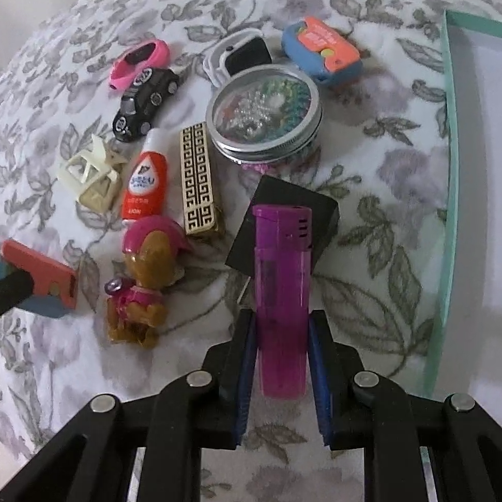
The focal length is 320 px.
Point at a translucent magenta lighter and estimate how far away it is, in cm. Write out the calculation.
Location: (282, 227)
Edges: (256, 301), (308, 301)
Size in pixels = 308 - 256 = 52 px
True size ≈ 1.9 cm
Depth = focal length · true size / size in pixels = 320 · 1.9 / 52 = 11.7 cm
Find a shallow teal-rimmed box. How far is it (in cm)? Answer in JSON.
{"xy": [454, 19], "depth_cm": 18.0}
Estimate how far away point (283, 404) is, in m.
0.152
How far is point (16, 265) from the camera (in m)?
0.150
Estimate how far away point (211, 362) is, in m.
0.091
